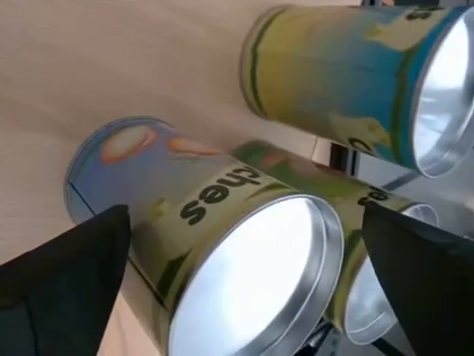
Break down the path from the hand to the yellow-sided can at (359, 312) into its three gripper-frame parts.
54 millimeters to the right, 69 millimeters down and 34 millimeters forward
